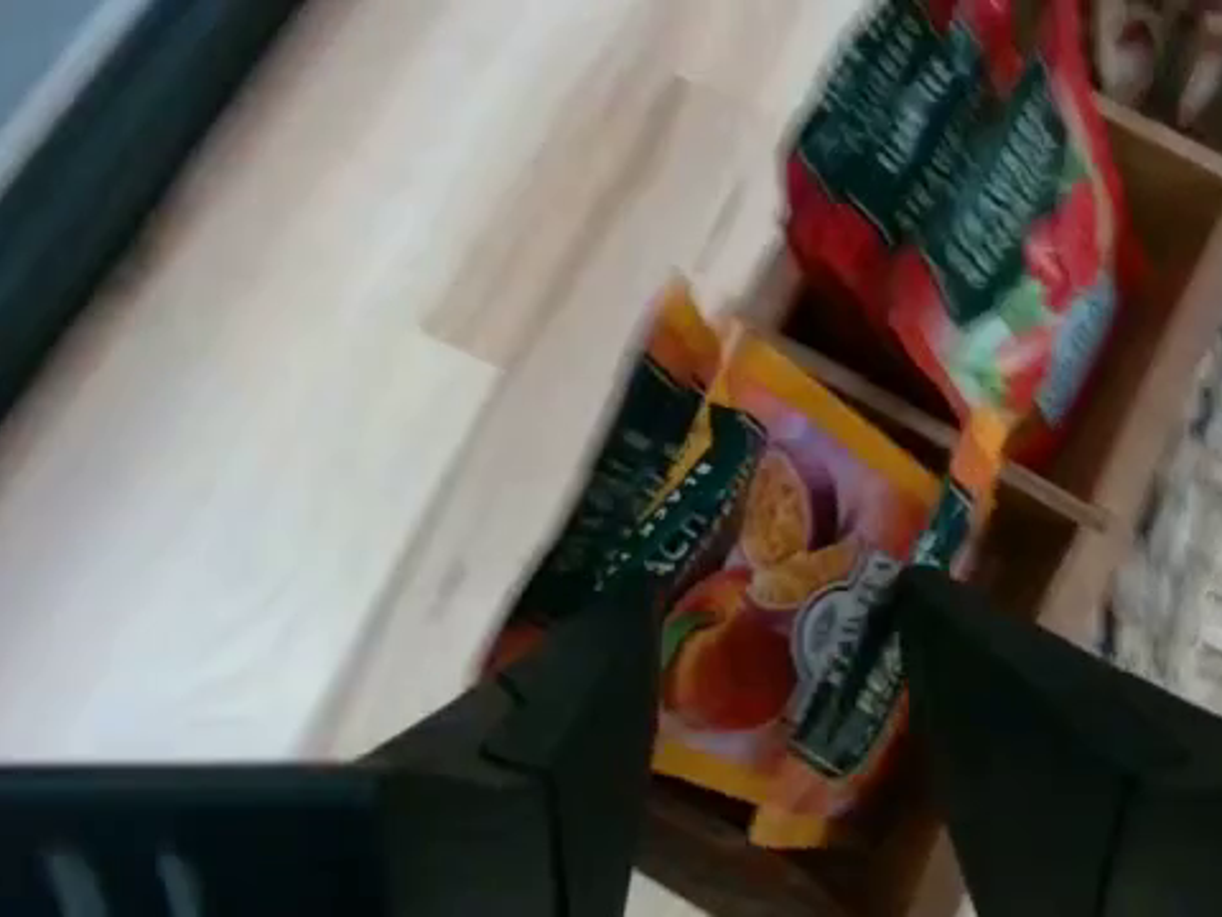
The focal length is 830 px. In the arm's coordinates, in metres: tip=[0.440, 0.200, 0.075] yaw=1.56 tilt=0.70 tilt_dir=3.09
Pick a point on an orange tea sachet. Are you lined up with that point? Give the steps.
Orange tea sachet: at (744, 574)
Spot straight below the gripper: (778, 624)
Error right in the image ≈ -0.005 m
Error up in the image ≈ 0.007 m
Image right, in the arm's axes = (cos(yaw), sin(yaw)) = (cos(1.56), sin(1.56)) = (0.011, 1.000)
Image up, in the arm's axes = (-sin(yaw), cos(yaw)) = (-1.000, 0.011)
Move = error right * image right + error up * image up = -0.005 * (0.011, 1.000) + 0.007 * (-1.000, 0.011) = (-0.007, -0.005) m
New position = tip + move = (0.440, 0.200) + (-0.007, -0.005) = (0.433, 0.195) m
Length of the move = sqrt((-0.007)^2 + (-0.005)^2) = 0.009 m
Lined up (within 0.02 m)? 0.009 < 0.02, so yes
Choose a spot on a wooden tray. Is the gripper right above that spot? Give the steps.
Wooden tray: at (1113, 436)
Spot straight below the gripper: (778, 624)
Error right in the image ≈ 0.066 m
Error up in the image ≈ 0.038 m
Image right, in the arm's axes = (cos(yaw), sin(yaw)) = (cos(1.56), sin(1.56)) = (0.011, 1.000)
Image up, in the arm's axes = (-sin(yaw), cos(yaw)) = (-1.000, 0.011)
Move = error right * image right + error up * image up = 0.066 * (0.011, 1.000) + 0.038 * (-1.000, 0.011) = (-0.037, 0.066) m
New position = tip + move = (0.440, 0.200) + (-0.037, 0.066) = (0.403, 0.266) m
Length of the move = sqrt((-0.037)^2 + 0.066^2) = 0.076 m
Lined up (within 0.02 m)? 0.076 >= 0.02, so no
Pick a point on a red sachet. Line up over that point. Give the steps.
Red sachet: at (961, 207)
Spot straight below the gripper: (778, 624)
Error right in the image ≈ 0.031 m
Error up in the image ≈ 0.066 m
Image right, in the arm's axes = (cos(yaw), sin(yaw)) = (cos(1.56), sin(1.56)) = (0.011, 1.000)
Image up, in the arm's axes = (-sin(yaw), cos(yaw)) = (-1.000, 0.011)
Move = error right * image right + error up * image up = 0.031 * (0.011, 1.000) + 0.066 * (-1.000, 0.011) = (-0.066, 0.032) m
New position = tip + move = (0.440, 0.200) + (-0.066, 0.032) = (0.374, 0.232) m
Length of the move = sqrt((-0.066)^2 + 0.032^2) = 0.073 m
Lined up to begin with (within 0.02 m)? 0.073 >= 0.02, so no
